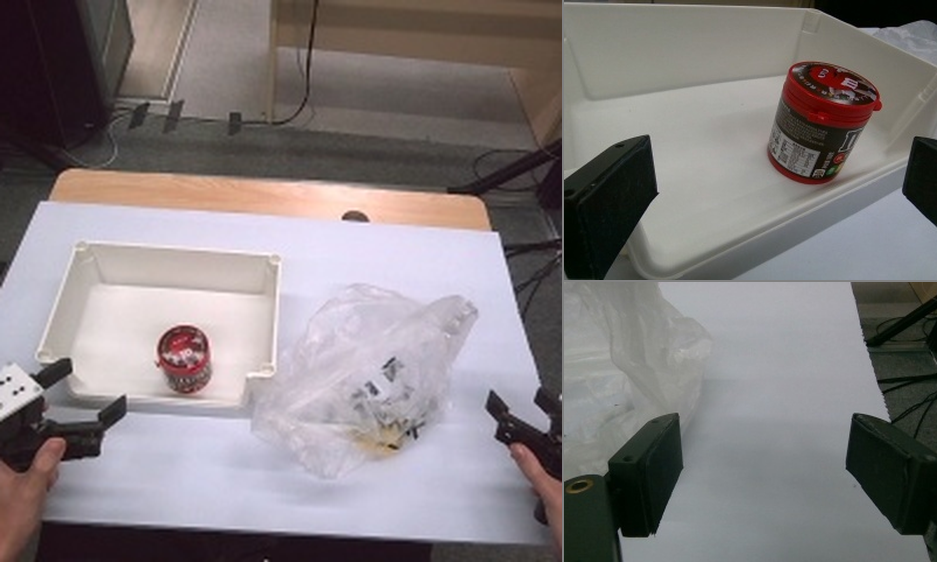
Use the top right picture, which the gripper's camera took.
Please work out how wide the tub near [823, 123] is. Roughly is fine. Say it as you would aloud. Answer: Six centimetres.
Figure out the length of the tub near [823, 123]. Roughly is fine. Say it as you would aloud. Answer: Nine centimetres.
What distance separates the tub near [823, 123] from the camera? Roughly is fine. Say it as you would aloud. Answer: Sixteen centimetres.
